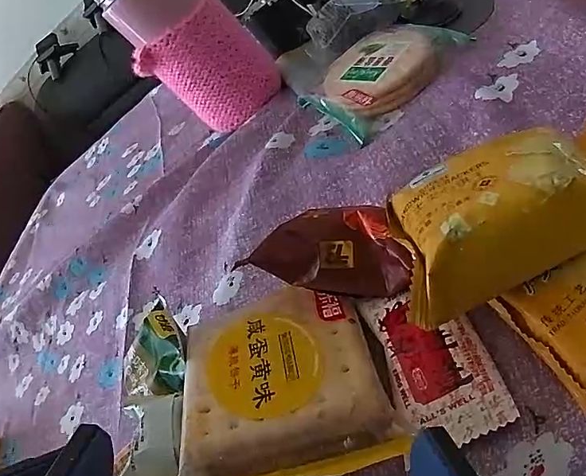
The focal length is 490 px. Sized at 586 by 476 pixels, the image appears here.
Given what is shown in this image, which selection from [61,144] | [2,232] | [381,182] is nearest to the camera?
[381,182]

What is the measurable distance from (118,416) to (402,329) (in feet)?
0.56

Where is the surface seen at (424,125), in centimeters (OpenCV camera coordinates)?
(6.7, -5.8, 23.9)

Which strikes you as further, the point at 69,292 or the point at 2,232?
the point at 2,232

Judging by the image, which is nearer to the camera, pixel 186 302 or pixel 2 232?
pixel 186 302

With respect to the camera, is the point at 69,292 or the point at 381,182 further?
the point at 69,292

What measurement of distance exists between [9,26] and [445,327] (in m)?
1.94

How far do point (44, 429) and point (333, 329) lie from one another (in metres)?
0.23

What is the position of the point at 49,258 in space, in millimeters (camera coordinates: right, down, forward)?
(-273, 17, 506)

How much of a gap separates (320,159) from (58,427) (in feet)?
0.77

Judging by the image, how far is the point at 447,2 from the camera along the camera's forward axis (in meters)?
0.32

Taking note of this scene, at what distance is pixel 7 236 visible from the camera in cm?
145.0

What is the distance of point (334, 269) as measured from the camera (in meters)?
0.17

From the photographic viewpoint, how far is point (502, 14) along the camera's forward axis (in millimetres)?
265

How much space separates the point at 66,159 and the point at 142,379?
5.279 feet

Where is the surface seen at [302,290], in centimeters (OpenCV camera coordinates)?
(0.4, 2.1, 19.5)

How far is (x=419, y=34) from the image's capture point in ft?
0.92

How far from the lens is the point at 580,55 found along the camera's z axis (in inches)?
7.80

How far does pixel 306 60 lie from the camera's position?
1.230ft

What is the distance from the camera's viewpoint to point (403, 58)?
27.4cm

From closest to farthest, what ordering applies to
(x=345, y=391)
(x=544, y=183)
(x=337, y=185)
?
(x=544, y=183) → (x=345, y=391) → (x=337, y=185)

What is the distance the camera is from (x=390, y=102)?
0.27 metres

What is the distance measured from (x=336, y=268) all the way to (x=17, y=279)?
20.20 inches
